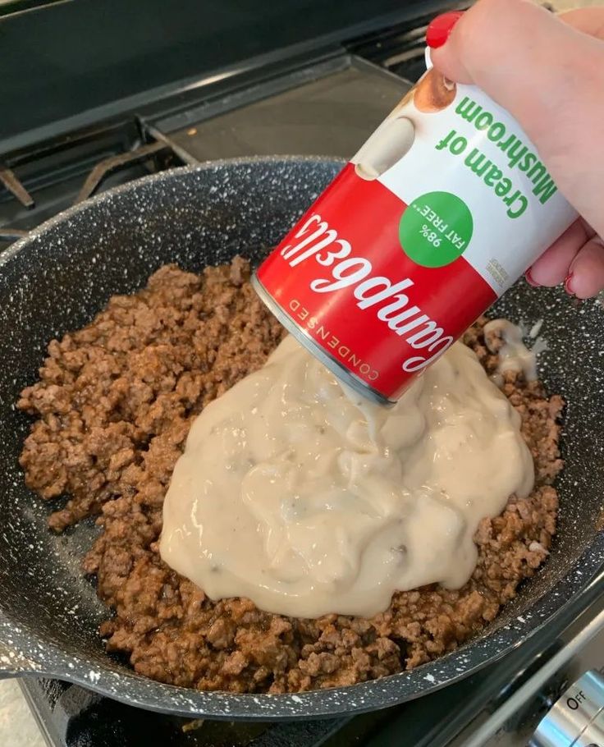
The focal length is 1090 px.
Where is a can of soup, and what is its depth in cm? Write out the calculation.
Pixel: (414, 239)
Endpoints: (315, 355), (514, 121)
Apparent size = √((514 - 315)² + (355 - 121)²) = 307 px
Real size ≈ 9.7 cm
Distance = focal length · real size / apparent size = 1090 · 9.7 / 307 = 34.4 cm
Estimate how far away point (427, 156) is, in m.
0.333
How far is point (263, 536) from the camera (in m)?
0.405
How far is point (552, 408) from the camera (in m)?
0.462
